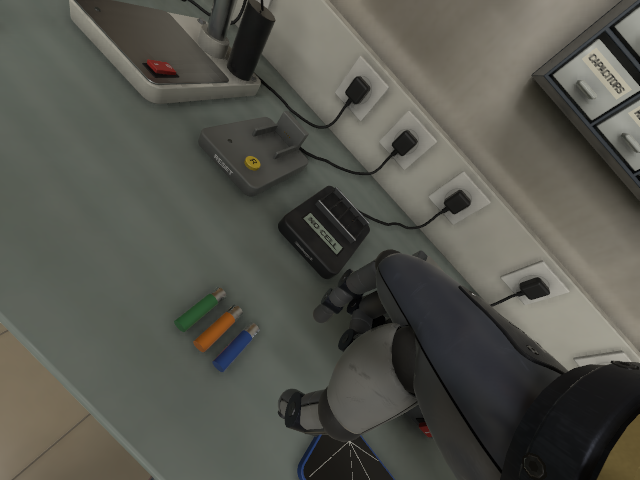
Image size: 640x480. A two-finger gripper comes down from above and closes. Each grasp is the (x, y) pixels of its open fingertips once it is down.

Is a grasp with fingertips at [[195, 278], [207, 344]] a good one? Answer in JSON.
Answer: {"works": false, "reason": "blocked"}

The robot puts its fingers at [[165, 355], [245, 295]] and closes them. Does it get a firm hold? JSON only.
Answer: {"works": false, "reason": "slips"}

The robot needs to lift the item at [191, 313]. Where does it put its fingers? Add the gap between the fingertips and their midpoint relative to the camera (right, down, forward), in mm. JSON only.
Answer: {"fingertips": [[168, 333], [227, 290]], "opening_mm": 66, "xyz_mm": [-116, 68, 252]}

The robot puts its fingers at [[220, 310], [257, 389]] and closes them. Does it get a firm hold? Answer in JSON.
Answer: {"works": false, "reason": "blocked"}

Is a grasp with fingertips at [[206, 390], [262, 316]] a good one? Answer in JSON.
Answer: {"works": true}

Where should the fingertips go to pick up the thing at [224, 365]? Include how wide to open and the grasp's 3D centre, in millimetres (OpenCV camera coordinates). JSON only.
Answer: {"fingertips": [[207, 387], [261, 317]], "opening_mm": 81, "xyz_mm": [-81, 106, 254]}

